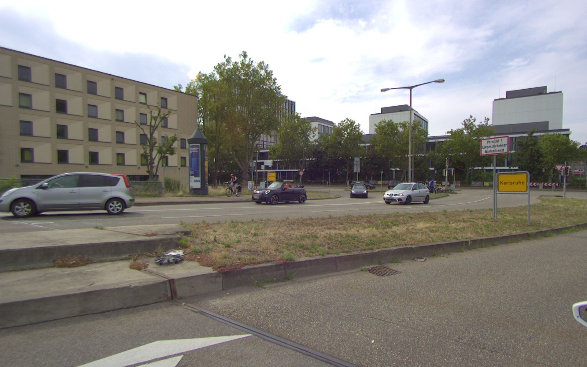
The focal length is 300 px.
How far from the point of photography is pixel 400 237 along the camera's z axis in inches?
265

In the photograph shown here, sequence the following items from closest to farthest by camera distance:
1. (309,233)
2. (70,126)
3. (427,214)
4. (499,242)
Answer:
(309,233), (499,242), (427,214), (70,126)

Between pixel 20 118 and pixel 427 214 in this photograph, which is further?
pixel 20 118

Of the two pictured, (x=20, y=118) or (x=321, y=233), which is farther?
(x=20, y=118)

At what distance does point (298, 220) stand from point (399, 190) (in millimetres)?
13969

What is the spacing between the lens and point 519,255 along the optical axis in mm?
6320

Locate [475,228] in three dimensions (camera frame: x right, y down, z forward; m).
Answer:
(4.88, 1.13, 8.18)

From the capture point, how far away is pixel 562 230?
32.2 ft

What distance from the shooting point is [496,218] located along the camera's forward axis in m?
10.4

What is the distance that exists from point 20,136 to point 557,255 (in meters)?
43.2

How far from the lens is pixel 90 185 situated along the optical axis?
10.8 m

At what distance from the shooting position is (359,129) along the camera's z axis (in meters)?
66.3

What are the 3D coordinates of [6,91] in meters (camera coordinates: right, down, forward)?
(-29.41, -9.20, 30.62)

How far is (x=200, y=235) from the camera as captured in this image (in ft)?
19.2

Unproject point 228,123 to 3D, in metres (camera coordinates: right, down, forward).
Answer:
(-11.08, -9.89, 49.55)

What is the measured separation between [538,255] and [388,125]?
58068 millimetres

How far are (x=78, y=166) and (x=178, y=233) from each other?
3849 cm

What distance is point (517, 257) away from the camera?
615cm

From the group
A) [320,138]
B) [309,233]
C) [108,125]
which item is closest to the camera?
[309,233]

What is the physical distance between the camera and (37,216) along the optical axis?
30.5 feet

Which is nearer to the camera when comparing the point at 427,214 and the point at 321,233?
the point at 321,233

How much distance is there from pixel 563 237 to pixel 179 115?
4741 cm

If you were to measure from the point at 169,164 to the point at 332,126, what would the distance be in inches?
1393
